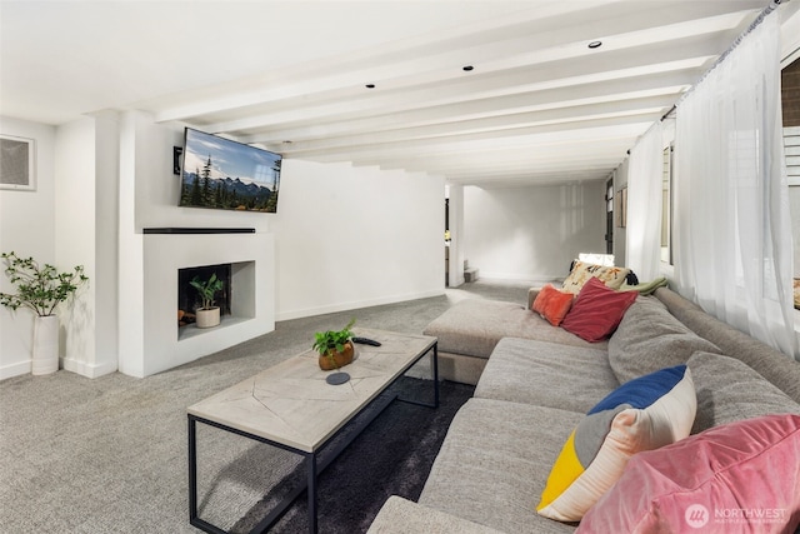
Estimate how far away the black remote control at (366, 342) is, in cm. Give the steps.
Opposite edges: (351, 339), (381, 344)
True span parallel to the image plane ≈ 19.4 cm
Apparent span = √((381 − 351)² + (344 − 339)²) = 30 px
Focal length ≈ 370 px
Distance from the camera = focal length × true span / apparent span = 370 × 19.4 / 30 = 239.3 cm
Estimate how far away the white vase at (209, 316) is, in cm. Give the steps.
Opposite edges: (195, 317), (220, 317)
True span parallel to the image plane ≈ 25.4 cm
Apparent span = 220 − 195 = 25 px
Distance from the camera = focal length × true span / apparent span = 370 × 25.4 / 25 = 375.9 cm
